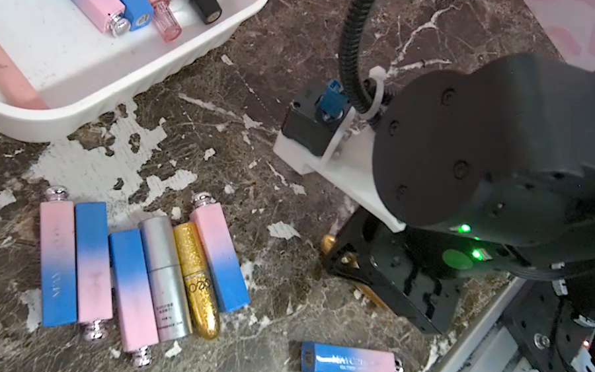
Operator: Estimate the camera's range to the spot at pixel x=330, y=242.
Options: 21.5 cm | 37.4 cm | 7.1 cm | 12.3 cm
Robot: 37.4 cm
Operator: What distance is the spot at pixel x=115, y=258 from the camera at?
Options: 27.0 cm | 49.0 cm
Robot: 27.0 cm
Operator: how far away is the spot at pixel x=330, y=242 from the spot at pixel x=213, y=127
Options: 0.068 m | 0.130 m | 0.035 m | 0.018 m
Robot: 0.130 m
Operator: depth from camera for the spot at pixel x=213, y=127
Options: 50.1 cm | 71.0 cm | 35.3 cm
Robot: 35.3 cm
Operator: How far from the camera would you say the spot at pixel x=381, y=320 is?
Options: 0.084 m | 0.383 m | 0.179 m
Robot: 0.383 m
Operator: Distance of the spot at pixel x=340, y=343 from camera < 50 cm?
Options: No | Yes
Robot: Yes
